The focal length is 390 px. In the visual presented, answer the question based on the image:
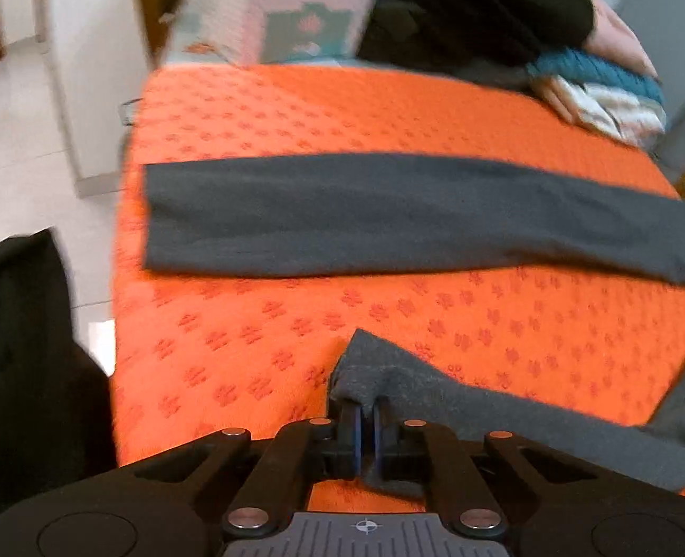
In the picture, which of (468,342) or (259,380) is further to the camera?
(468,342)

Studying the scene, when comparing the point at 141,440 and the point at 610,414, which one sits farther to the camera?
the point at 610,414

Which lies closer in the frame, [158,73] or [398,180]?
[398,180]

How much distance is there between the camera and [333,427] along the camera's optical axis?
0.109 metres

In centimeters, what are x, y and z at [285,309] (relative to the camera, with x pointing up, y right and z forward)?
(-1.6, -3.1, 21.2)

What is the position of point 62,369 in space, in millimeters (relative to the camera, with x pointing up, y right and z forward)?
(-53, -175, 194)

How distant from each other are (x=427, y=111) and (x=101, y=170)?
4.012 ft

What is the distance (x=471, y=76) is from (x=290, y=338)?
458 millimetres

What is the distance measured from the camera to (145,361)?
177 mm

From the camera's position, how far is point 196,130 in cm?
29.2

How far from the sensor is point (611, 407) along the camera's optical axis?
21.8cm

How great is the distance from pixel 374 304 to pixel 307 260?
0.153 ft

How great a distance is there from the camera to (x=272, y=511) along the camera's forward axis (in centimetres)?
6.0

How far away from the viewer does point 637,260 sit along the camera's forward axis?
0.302m

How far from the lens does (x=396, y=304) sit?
234 millimetres

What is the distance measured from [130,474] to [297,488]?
0.035 m

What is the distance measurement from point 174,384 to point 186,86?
0.952 feet

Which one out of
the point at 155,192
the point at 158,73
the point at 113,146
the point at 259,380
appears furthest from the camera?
the point at 113,146

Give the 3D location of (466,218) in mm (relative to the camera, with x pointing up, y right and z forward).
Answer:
(42, 85, 261)

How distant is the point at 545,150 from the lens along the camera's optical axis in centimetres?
41.4

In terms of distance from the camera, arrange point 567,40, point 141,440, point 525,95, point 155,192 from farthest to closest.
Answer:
1. point 525,95
2. point 567,40
3. point 155,192
4. point 141,440

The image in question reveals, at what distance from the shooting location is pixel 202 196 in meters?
0.231

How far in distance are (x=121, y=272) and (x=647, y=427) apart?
1.188ft
